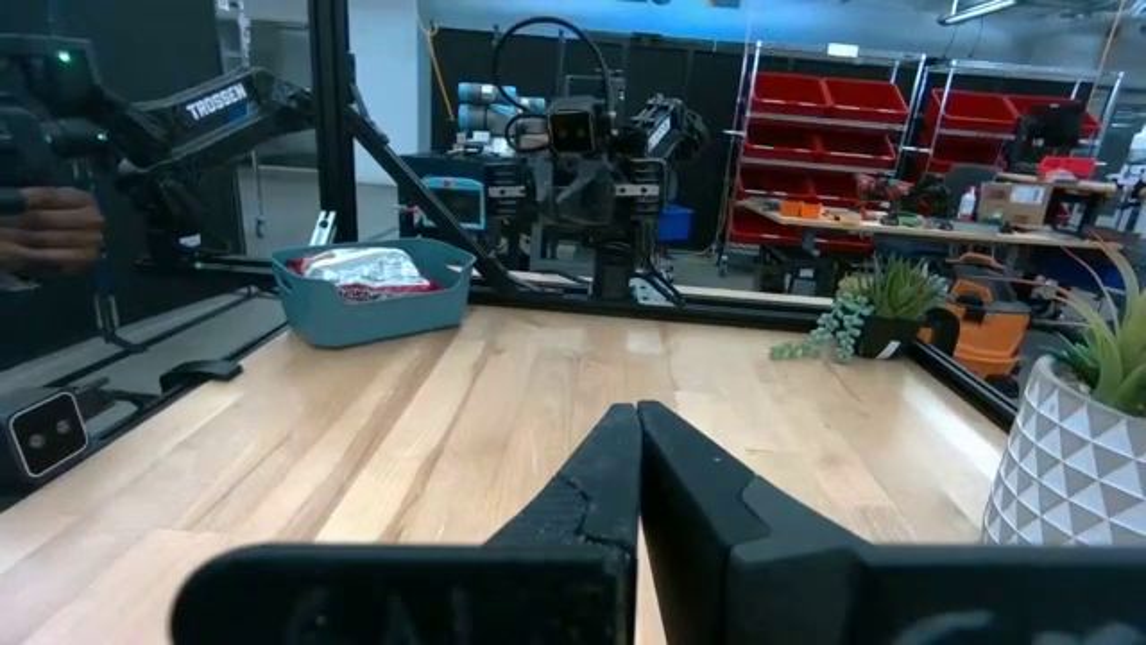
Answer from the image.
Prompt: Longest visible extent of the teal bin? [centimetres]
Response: 19.4 cm

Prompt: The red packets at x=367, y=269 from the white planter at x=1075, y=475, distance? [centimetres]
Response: 59.3 cm

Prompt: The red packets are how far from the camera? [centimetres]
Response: 61.6 cm

